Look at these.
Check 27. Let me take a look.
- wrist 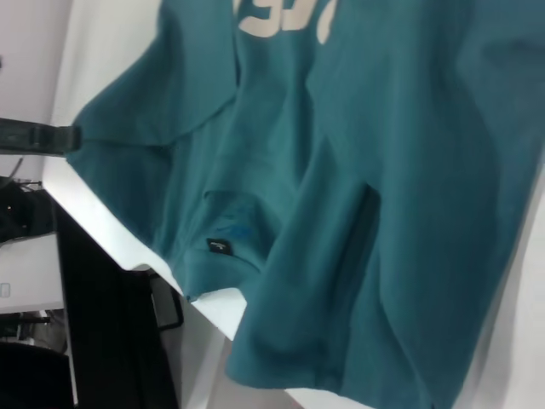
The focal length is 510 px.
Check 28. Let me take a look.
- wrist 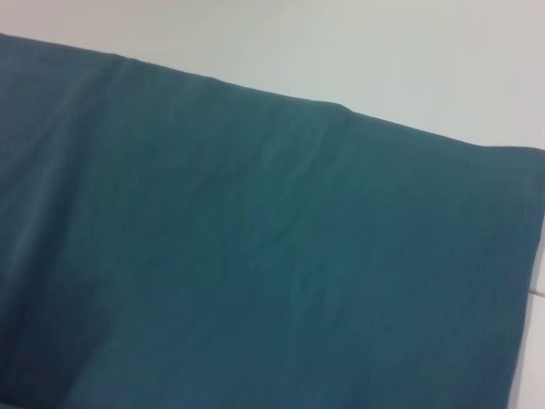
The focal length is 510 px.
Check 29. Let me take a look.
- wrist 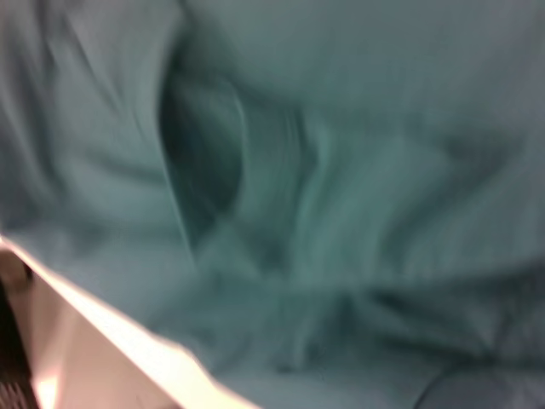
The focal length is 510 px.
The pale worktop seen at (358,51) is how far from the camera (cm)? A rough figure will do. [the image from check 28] Roughly 50 cm
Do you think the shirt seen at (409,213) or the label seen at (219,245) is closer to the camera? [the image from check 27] The shirt
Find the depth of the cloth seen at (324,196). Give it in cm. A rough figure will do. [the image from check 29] Roughly 27 cm
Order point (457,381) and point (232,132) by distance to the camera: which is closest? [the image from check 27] Point (457,381)
